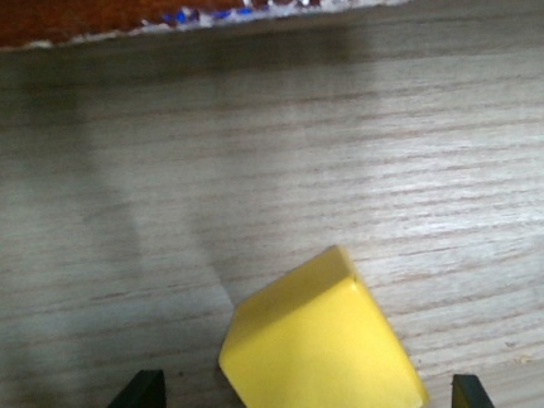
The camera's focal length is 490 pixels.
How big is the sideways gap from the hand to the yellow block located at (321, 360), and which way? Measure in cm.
Right 0.3 centimetres

